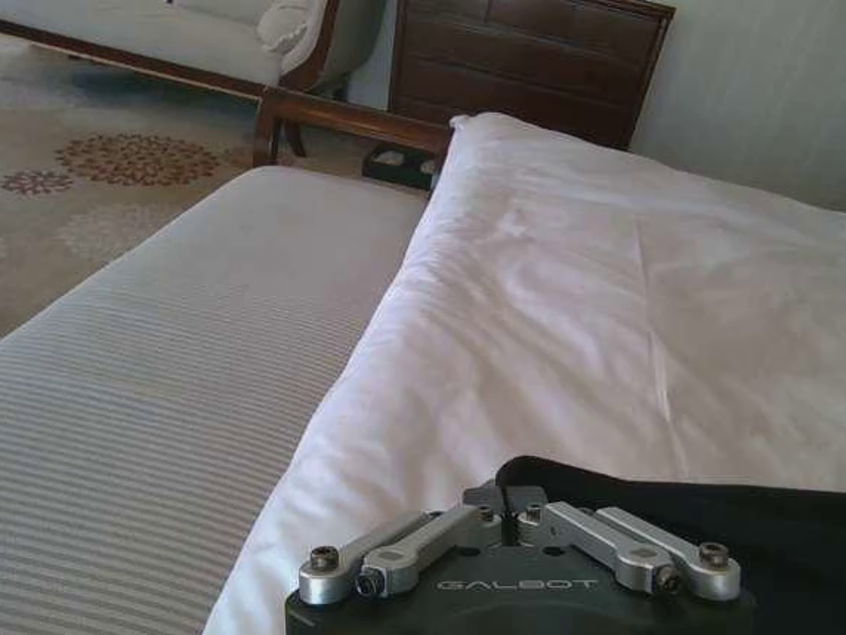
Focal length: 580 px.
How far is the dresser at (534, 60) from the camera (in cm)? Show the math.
Actual span ≈ 115.1 cm
Endpoints: (395, 41), (651, 77)
Span in pixels = √((651 - 395)² + (77 - 41)²) = 259 px
Distance = focal length · actual span / span in pixels = 580 · 115.1 / 259 = 257.8 cm
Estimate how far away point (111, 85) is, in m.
2.984
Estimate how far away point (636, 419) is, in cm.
55.5
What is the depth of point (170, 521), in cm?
57.0
